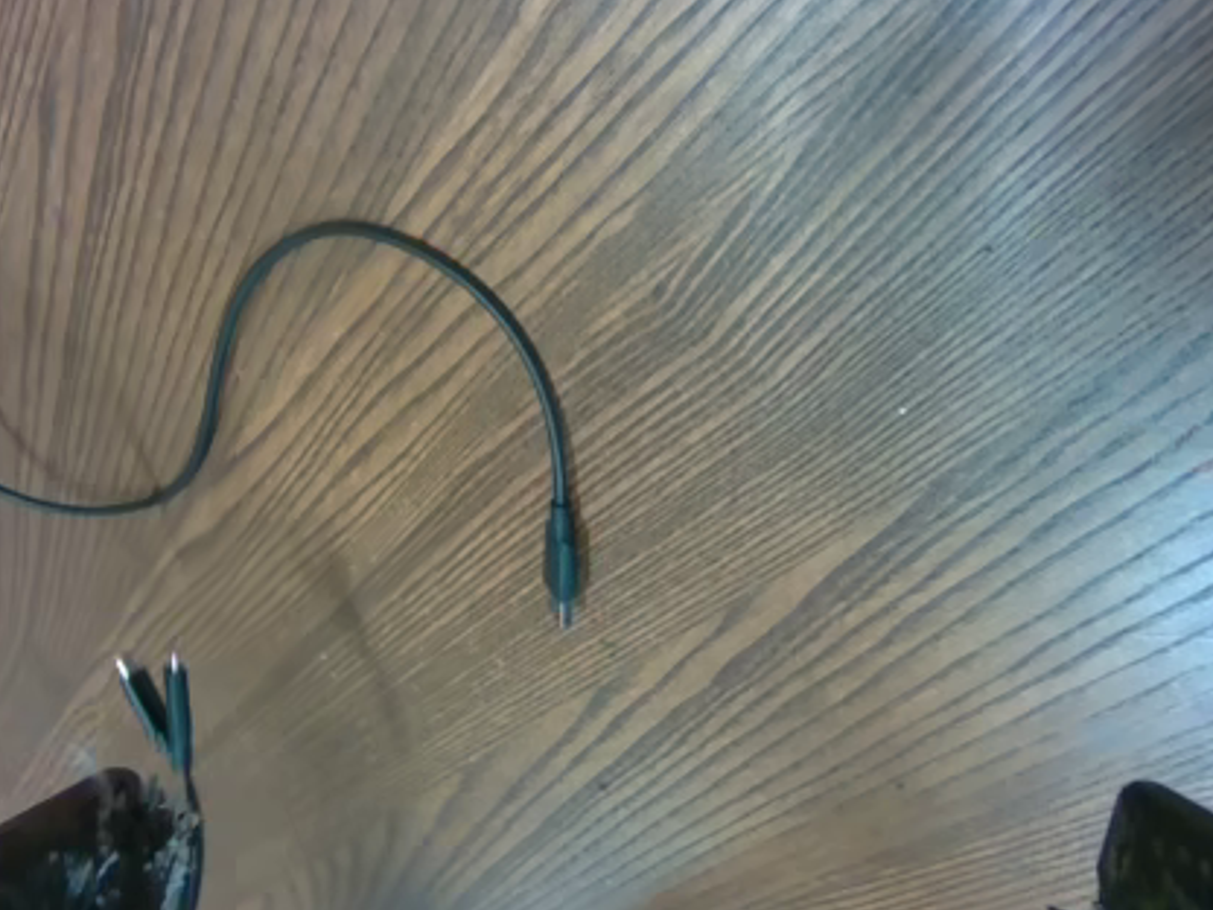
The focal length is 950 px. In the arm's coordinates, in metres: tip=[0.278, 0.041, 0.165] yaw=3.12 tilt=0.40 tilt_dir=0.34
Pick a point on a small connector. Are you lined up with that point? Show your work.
Small connector: pixel (561, 526)
Where the gripper would land: (915, 265)
Offset right in the picture ~ -0.102 m
Offset up in the picture ~ -0.104 m
Picture right, in the arm's axes = (cos(yaw), sin(yaw)) = (cos(3.12), sin(3.12)) = (-1.000, 0.022)
Picture up, in the arm's axes = (-sin(yaw), cos(yaw)) = (-0.022, -1.000)
Move = offset right * picture right + offset up * picture up = -0.102 * (-1.000, 0.022) + (-0.104) * (-0.022, -1.000) = (0.104, 0.102) m
Target = tip + move = (0.278, 0.041) + (0.104, 0.102) = (0.382, 0.143) m
Distance to move = sqrt(0.104**2 + 0.102**2) = 0.146 m
Lined up (within 0.02 m)? 0.146 >= 0.02, so no
